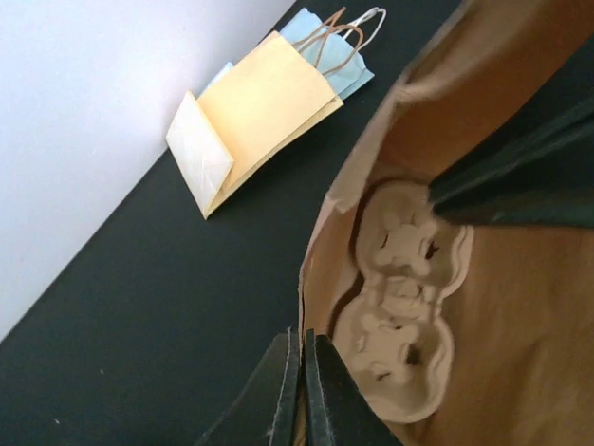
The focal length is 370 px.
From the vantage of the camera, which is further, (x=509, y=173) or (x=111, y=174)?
(x=111, y=174)

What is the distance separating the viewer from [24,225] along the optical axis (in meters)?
0.56

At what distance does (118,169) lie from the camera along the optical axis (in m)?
0.63

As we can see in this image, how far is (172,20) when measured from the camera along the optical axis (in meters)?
0.58

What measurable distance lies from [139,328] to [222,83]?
408 millimetres

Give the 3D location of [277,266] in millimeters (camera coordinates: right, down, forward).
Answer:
(-25, 57, 491)

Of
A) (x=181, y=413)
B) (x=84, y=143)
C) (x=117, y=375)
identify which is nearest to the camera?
(x=181, y=413)

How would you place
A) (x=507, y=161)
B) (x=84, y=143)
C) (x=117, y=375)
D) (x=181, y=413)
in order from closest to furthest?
(x=507, y=161) < (x=181, y=413) < (x=117, y=375) < (x=84, y=143)

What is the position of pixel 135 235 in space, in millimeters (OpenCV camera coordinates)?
(-261, 21, 602)

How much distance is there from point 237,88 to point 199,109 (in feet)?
0.23

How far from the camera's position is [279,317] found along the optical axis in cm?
45.9

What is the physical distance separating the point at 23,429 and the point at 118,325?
188 mm

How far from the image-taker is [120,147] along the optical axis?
61.8 cm

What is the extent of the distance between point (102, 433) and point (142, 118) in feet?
1.54

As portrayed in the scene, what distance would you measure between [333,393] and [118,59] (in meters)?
0.62

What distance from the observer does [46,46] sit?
0.48m

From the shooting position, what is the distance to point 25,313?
2.035ft

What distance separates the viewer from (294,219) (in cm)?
51.1

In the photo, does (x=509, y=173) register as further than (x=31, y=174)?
No

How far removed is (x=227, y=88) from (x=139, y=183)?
0.23 meters

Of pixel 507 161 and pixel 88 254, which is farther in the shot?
pixel 88 254

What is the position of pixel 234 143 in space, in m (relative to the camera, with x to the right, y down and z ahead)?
(-0.092, -0.118, 0.556)

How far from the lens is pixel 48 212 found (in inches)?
22.81
